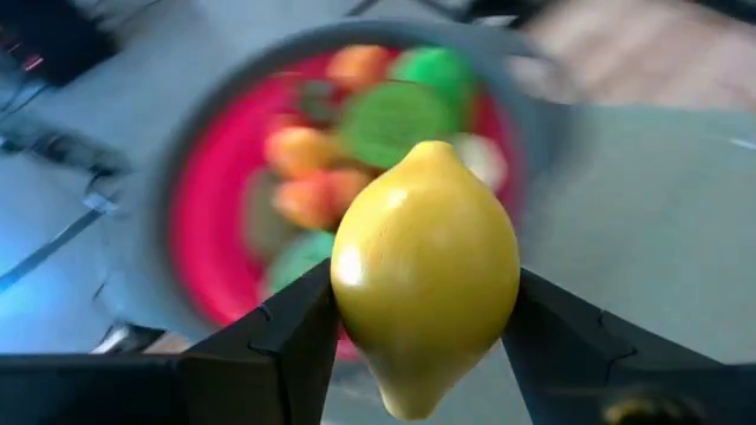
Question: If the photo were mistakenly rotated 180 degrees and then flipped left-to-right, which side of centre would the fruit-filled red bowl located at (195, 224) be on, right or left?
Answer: left

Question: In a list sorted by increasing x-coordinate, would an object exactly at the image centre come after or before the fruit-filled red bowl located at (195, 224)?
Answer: after

